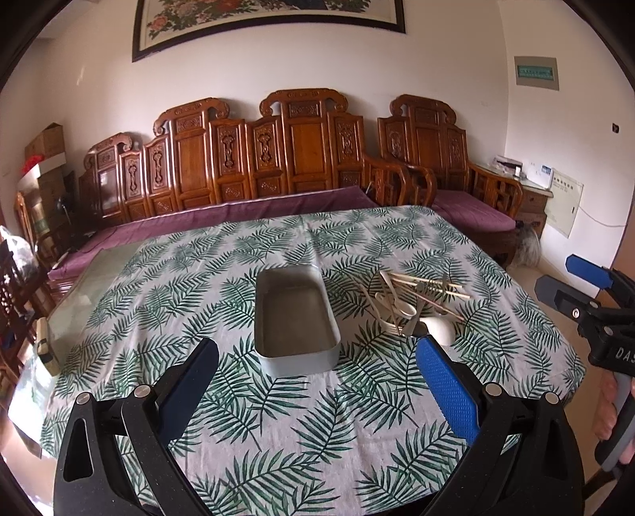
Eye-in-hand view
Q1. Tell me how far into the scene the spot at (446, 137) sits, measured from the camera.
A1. Relative to the camera, the spot at (446, 137) sits at a depth of 133.0 centimeters.

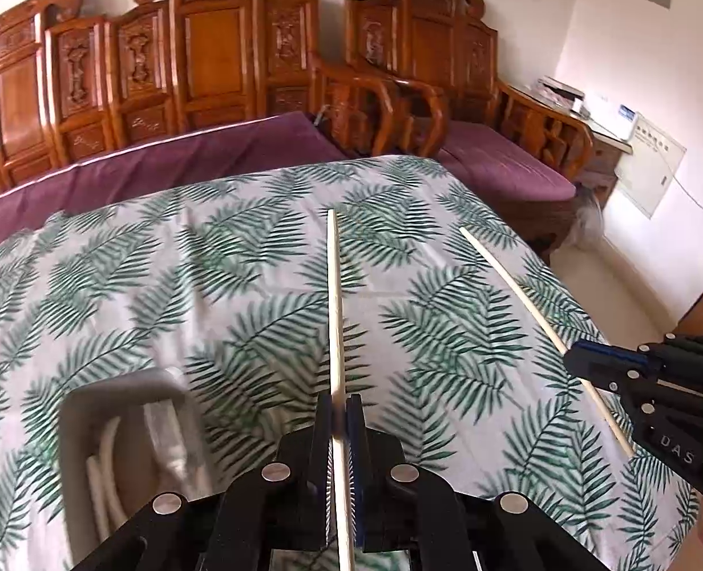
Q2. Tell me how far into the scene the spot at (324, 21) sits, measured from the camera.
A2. Relative to the camera, the spot at (324, 21) sits at a depth of 98.5 centimeters.

